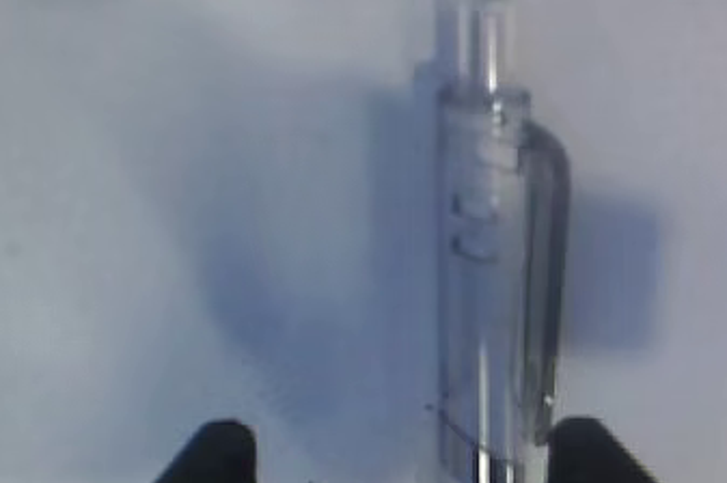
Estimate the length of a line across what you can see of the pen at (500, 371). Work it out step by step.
Actual span ≈ 1.4 cm
Edge pixels: (440, 372), (554, 371)
Span in the image = √((554 - 440)² + (372 - 371)²) = 114 px
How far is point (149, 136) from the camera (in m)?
0.124
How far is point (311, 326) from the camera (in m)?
0.133
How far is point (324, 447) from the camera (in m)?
0.139
